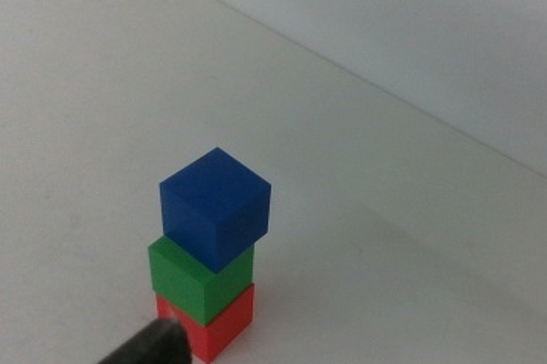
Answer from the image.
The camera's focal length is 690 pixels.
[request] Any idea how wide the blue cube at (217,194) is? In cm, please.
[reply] 7.0 centimeters.
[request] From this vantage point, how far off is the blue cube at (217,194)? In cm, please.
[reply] 44.1 centimeters.
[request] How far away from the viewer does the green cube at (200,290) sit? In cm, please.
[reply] 45.4 centimeters.
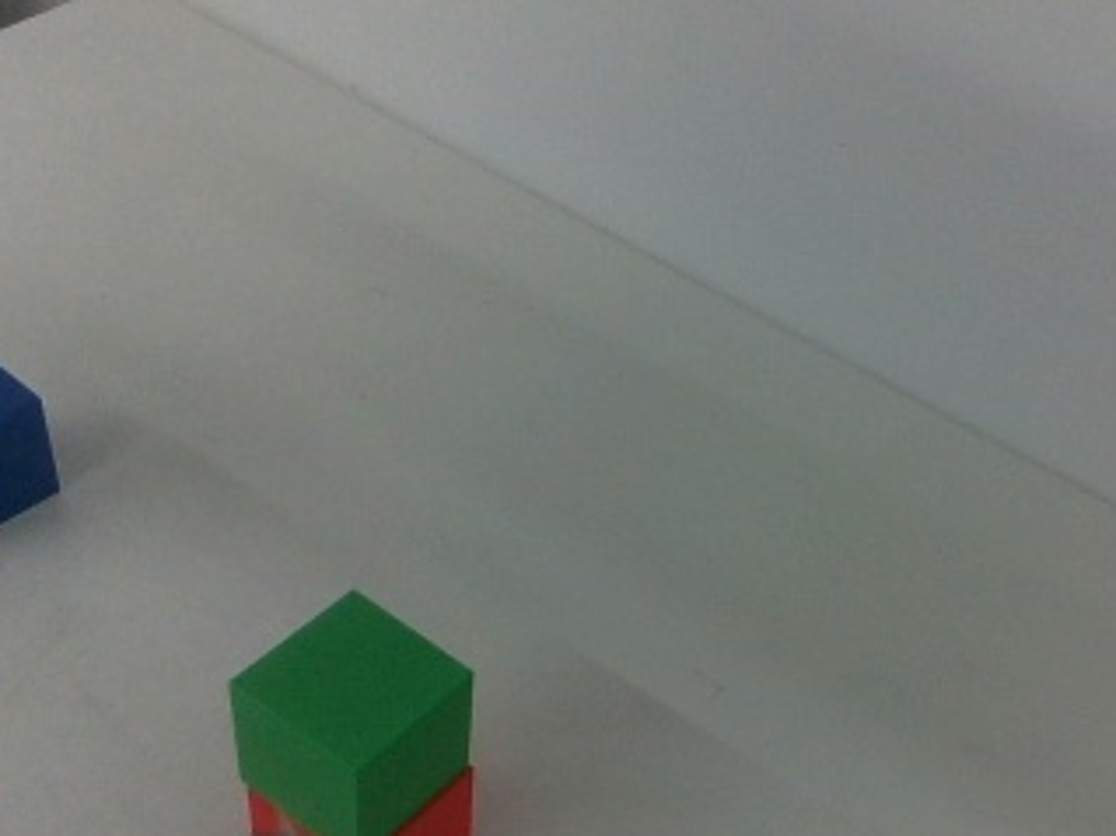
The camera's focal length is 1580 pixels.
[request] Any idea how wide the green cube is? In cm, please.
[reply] 7.0 centimeters.
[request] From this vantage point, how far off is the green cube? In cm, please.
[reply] 46.3 centimeters.
